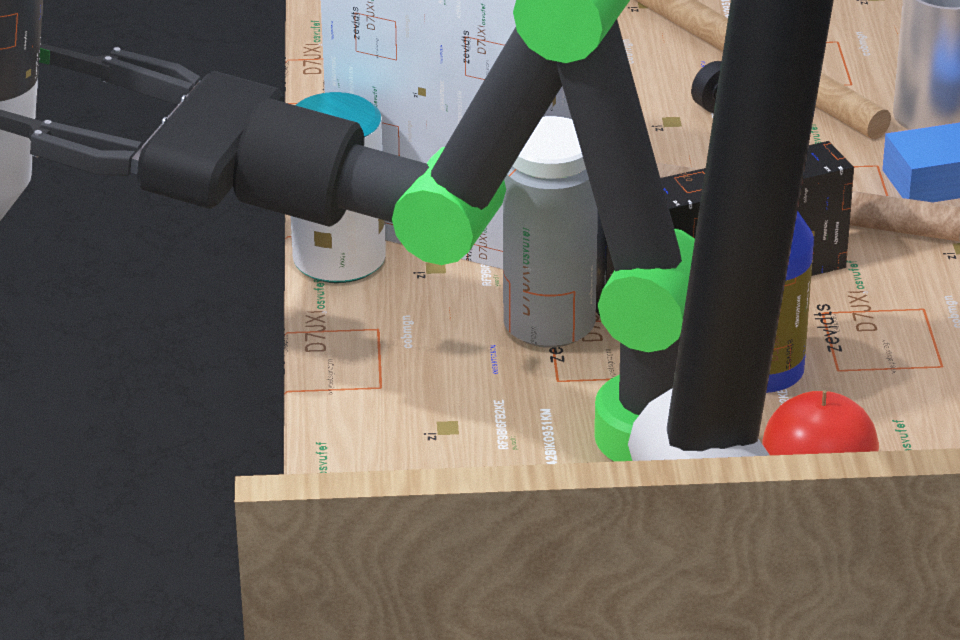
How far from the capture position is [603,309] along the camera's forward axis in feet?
5.797

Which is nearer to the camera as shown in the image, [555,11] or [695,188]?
[555,11]

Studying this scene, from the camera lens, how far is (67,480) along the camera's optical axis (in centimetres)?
291.4

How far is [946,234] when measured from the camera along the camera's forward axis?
2030 millimetres

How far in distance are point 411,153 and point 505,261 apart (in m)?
0.128

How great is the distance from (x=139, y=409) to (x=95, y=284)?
248mm

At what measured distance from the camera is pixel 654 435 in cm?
155.9

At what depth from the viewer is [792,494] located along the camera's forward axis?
137.8 centimetres

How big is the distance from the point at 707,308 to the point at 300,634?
27.4 cm

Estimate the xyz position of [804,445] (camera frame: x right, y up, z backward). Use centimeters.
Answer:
(20.0, -7.8, -175.4)

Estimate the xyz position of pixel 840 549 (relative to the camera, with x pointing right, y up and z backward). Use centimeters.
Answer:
(17.8, -11.3, -139.9)

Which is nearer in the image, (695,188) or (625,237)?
(625,237)

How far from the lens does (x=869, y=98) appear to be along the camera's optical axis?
2208mm

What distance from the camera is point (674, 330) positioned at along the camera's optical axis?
69.12 inches

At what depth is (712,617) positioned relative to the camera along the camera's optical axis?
4.659 ft

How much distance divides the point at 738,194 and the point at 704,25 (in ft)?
2.759

